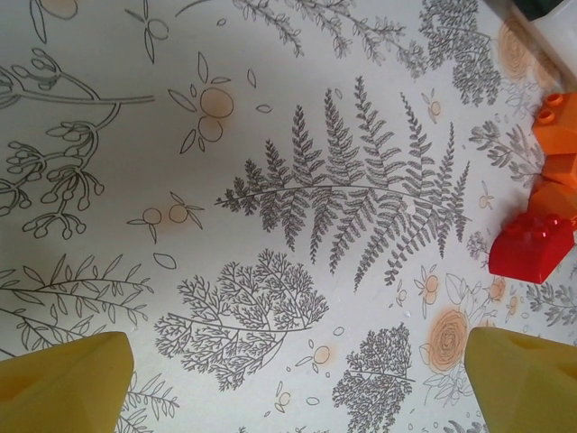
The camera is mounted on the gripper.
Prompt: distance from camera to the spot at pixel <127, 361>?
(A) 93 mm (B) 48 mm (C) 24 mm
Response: A

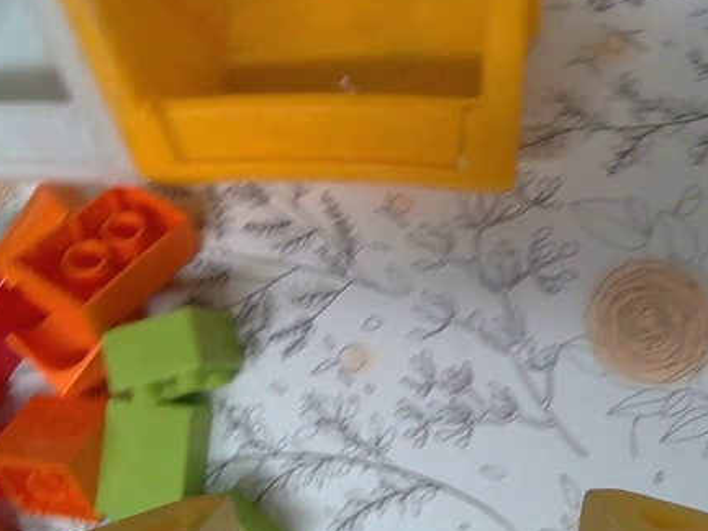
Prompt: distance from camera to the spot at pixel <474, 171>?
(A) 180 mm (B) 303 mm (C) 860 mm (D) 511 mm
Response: A

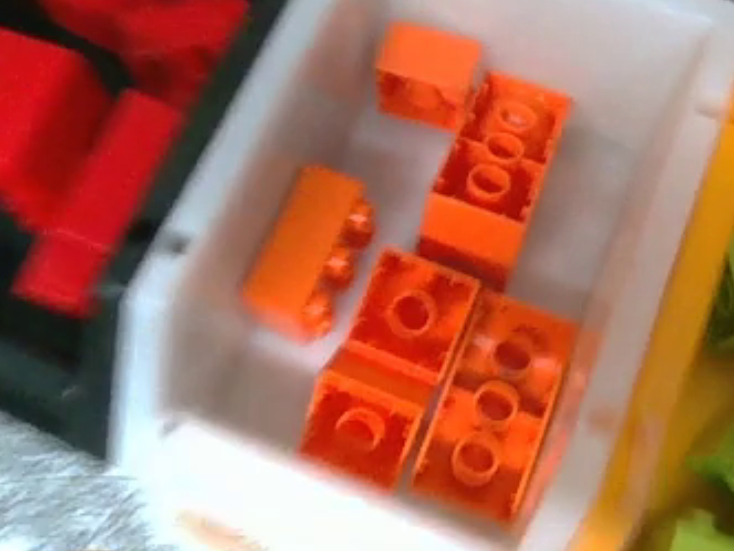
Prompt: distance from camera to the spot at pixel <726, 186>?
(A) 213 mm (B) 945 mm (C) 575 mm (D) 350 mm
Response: A

